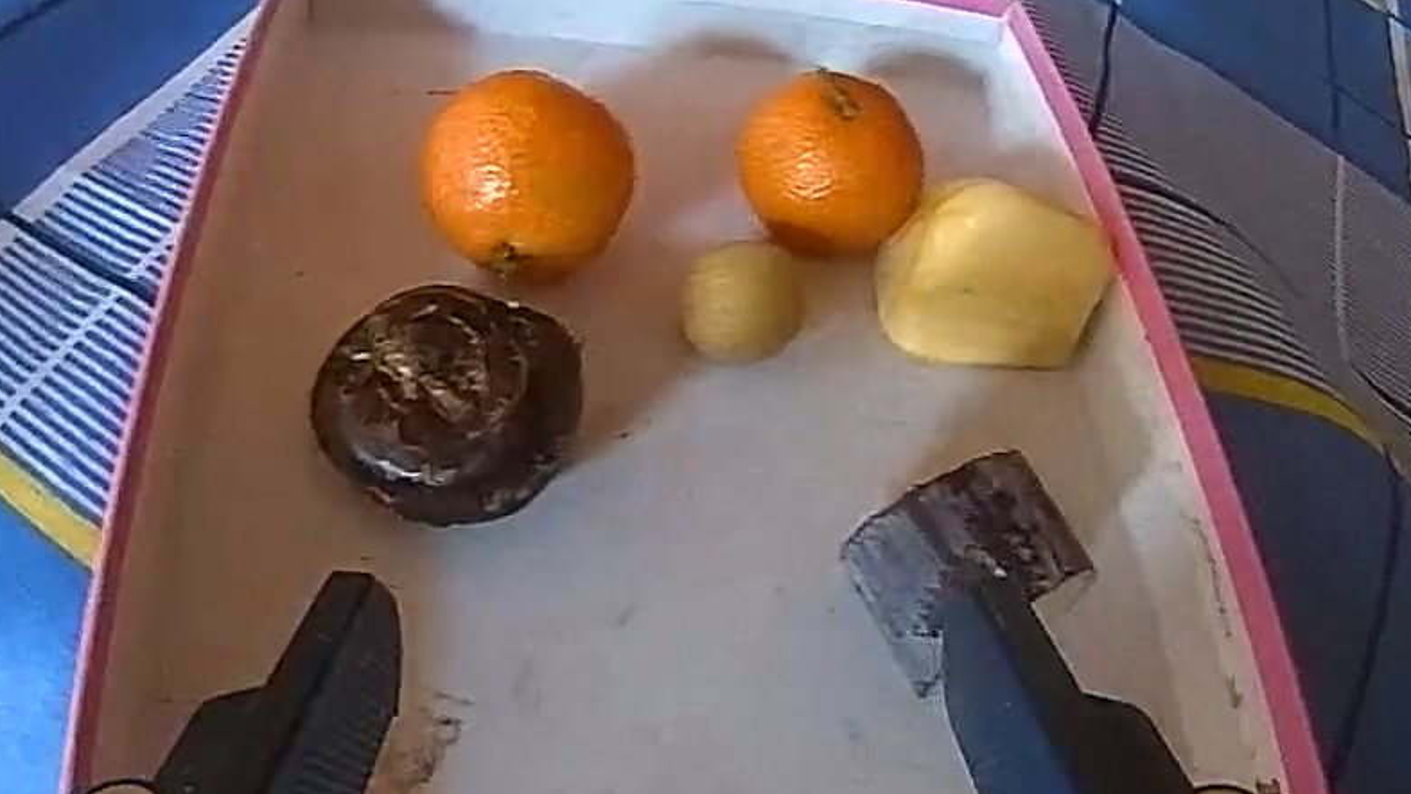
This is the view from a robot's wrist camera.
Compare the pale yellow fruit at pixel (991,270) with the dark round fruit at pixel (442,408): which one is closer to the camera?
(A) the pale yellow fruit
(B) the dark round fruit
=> B
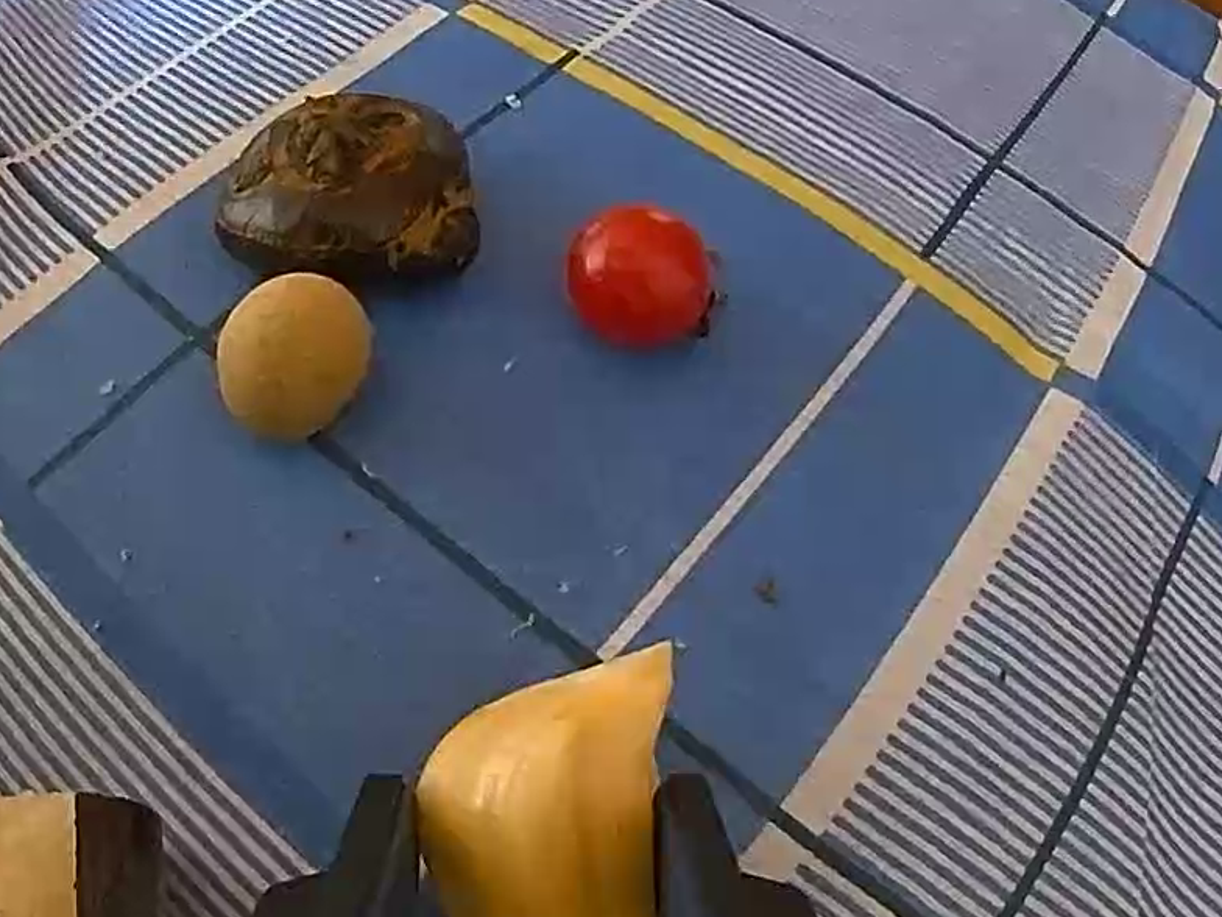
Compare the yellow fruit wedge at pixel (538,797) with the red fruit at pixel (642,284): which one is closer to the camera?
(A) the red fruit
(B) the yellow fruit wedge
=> B
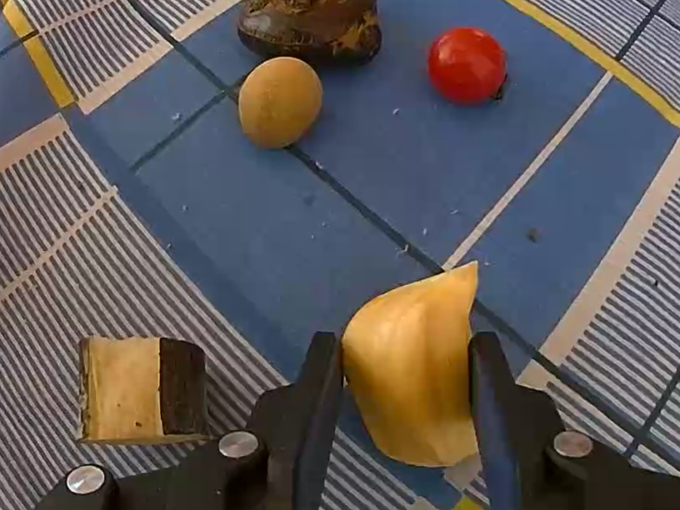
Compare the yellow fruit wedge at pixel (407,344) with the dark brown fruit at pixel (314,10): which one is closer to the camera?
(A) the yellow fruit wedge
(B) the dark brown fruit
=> A
